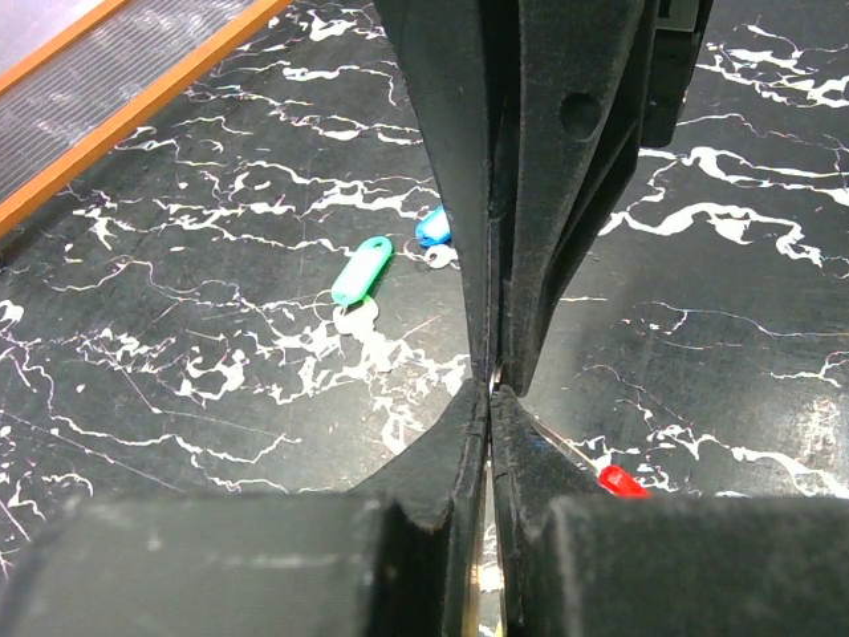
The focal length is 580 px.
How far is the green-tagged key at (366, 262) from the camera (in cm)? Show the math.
True size ≈ 4.9 cm
Endpoints: (339, 305), (383, 237)
Size in the image = √((383 - 339)² + (305 - 237)²) = 81 px
Distance from the camera = focal length × true size / size in the image = 580 × 4.9 / 81 = 35.1 cm
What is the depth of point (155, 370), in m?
0.330
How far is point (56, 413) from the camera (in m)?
0.330
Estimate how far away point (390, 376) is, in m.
0.295
